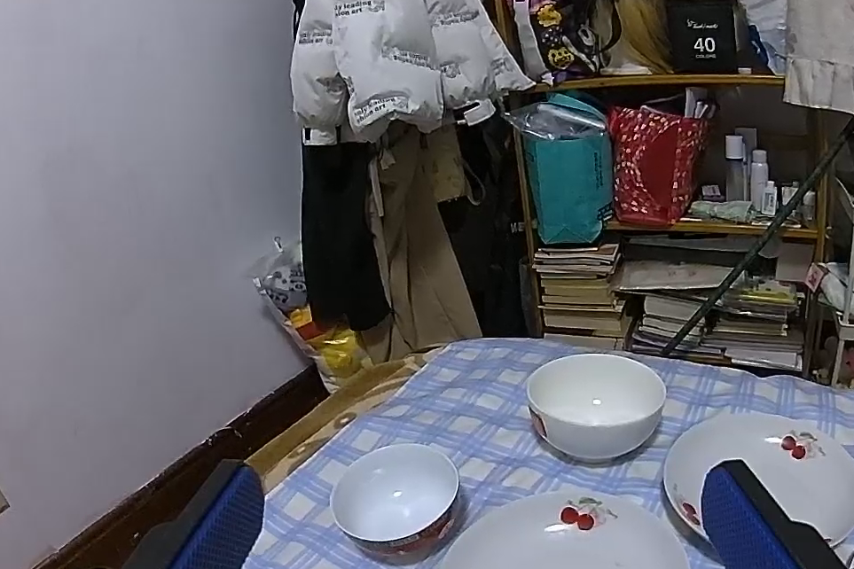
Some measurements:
[request] With sorted(objs, key=lambda o: -o.x), would the plain white bowl at pixel [597, 408] appear after or before a detection at the image's centre column?
1. before
2. after
[reply] 1
[request] Sorting detections by x ascending, would the plain white bowl at pixel [597, 408] come after or before an object sitting exactly at the image centre?
1. before
2. after
[reply] 2
